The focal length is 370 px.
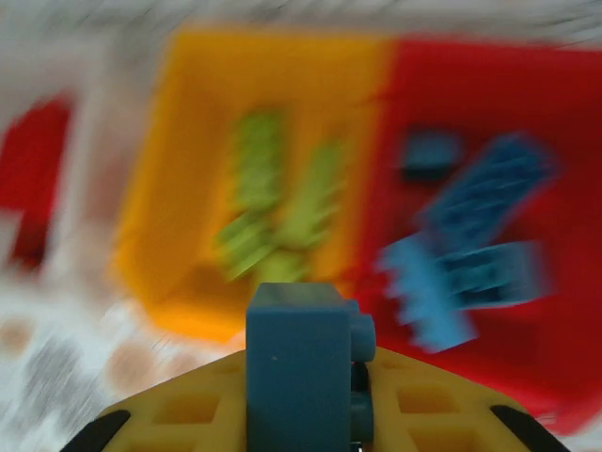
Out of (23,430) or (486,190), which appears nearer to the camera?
(486,190)

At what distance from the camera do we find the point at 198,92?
0.210 m

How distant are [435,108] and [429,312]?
116mm

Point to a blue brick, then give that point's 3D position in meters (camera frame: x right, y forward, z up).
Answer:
(299, 367), at (-0.001, 0.066, -0.025)

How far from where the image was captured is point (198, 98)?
0.692ft

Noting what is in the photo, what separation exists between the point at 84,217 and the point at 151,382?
127 mm

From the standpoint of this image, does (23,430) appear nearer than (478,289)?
No

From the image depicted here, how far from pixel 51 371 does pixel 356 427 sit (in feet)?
0.962

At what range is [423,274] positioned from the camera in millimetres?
201

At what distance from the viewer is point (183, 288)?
0.232 meters

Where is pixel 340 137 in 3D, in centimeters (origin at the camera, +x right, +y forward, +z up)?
(2.5, 25.4, 6.1)

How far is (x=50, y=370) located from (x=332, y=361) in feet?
0.970

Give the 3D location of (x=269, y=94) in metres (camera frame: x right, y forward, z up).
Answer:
(-0.023, 0.244, 0.087)

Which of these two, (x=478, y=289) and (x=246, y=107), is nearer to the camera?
(x=478, y=289)

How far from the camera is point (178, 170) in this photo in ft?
0.680

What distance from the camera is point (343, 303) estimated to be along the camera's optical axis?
0.071m

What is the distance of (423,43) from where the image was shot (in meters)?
0.175

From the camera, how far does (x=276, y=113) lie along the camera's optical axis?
0.809ft
